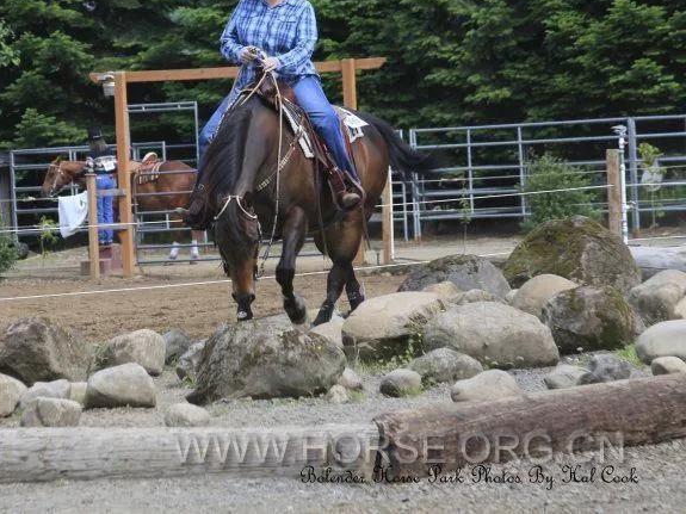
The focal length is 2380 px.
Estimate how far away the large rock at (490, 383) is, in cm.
1189.1
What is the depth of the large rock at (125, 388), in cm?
1339.1
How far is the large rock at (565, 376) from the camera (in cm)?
1297.7
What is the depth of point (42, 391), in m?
13.426
